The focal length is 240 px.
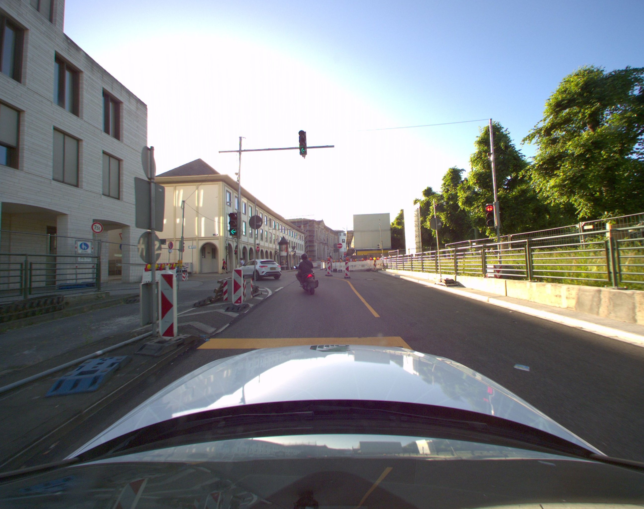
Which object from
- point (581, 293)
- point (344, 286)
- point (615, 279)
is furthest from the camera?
point (344, 286)

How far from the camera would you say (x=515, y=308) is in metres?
6.52

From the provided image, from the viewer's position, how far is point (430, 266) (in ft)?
50.4

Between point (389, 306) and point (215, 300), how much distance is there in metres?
5.83

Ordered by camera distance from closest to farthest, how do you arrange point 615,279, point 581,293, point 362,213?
point 615,279 < point 581,293 < point 362,213

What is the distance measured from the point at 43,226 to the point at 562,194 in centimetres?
2668

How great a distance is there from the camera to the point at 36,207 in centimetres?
1082

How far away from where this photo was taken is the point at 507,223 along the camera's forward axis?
17182 mm

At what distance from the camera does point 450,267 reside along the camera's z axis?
11545 millimetres

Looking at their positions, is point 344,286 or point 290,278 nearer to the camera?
point 344,286

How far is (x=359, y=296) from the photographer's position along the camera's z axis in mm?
9127

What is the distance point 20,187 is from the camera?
10117 mm

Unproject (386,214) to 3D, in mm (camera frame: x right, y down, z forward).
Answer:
(9923, -6323, 39644)

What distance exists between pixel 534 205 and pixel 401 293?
569 inches

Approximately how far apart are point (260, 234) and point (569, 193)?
1529 inches

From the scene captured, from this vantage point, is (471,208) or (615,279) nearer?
(615,279)

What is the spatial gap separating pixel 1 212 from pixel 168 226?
20.8 m

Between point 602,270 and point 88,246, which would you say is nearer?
point 602,270

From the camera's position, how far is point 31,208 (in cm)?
1115

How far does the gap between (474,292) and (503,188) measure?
13369mm

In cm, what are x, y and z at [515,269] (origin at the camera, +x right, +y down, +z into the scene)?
(675, 56, 858)

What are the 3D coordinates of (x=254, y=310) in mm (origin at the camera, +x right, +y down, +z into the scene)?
(-2074, 1618, 6890)

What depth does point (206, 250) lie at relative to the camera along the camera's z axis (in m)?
31.4
